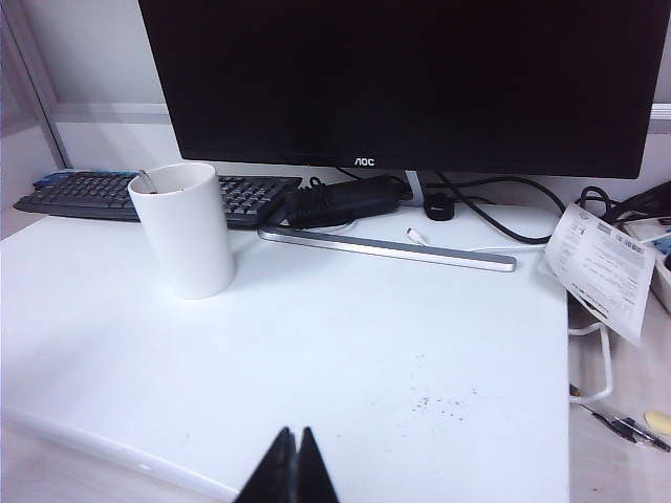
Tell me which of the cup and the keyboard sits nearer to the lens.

cup

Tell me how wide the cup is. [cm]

8

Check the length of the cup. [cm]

14

